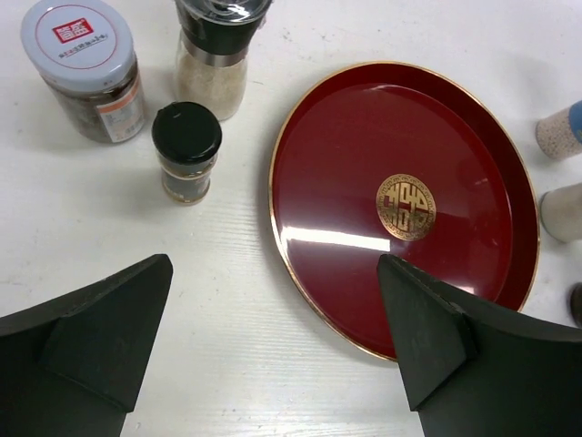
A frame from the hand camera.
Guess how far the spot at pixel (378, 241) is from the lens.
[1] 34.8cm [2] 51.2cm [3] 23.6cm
1
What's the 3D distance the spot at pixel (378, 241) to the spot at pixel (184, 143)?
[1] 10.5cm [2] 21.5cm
2
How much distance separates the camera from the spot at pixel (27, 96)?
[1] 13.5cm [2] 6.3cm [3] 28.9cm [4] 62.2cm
3
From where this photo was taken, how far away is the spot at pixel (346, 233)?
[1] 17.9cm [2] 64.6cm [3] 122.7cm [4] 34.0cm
4
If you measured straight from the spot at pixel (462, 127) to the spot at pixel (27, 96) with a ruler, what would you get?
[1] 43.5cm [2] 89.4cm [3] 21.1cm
1
